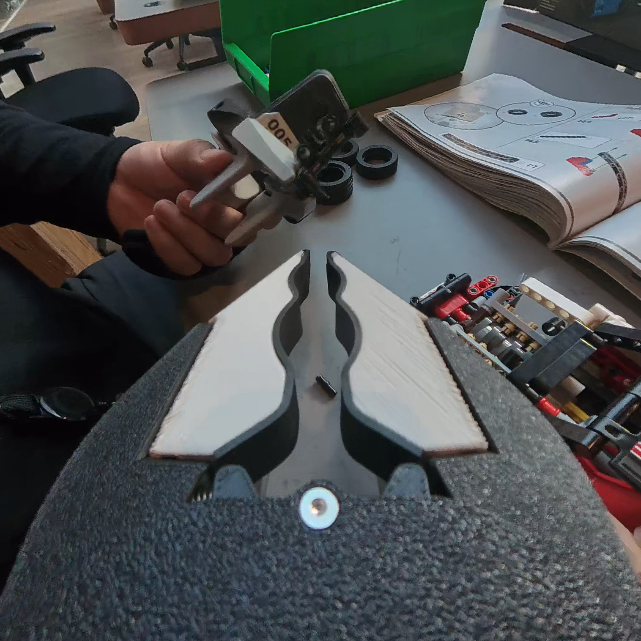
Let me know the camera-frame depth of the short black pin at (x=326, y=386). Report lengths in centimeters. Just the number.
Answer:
21.8
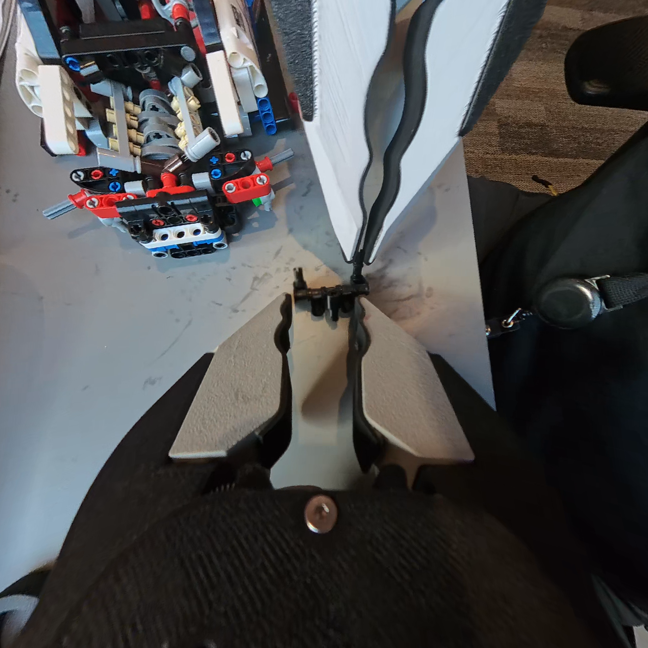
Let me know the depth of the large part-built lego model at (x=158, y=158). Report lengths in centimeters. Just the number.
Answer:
13.5
